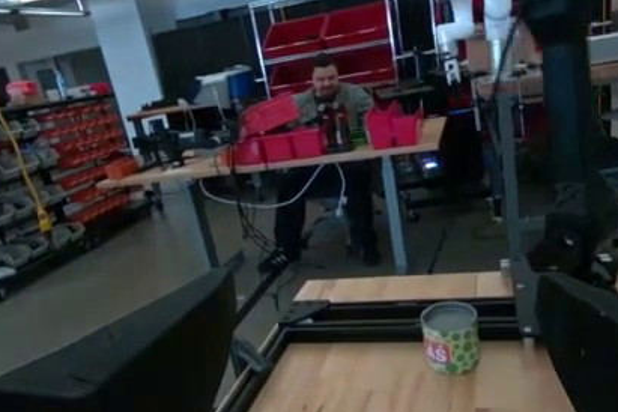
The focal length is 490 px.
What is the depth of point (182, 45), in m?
4.974
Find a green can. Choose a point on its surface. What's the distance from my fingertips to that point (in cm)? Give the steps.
Where the fingertips would meet: at (398, 298), depth ≈ 11.0 cm
Green can: at (450, 337), depth ≈ 53.1 cm
Ahead = object depth − fingertip depth = 53.1 − 11.0 = 42.1 cm
Right of the fingertips ≈ 9.5 cm
Down from the fingertips ≈ 11.6 cm
Distance = √(ahead² + right² + down²) = √(42.1² + 9.5² + 11.6²) = 44.7 cm
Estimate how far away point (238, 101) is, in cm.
406.0
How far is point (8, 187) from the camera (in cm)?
357.8
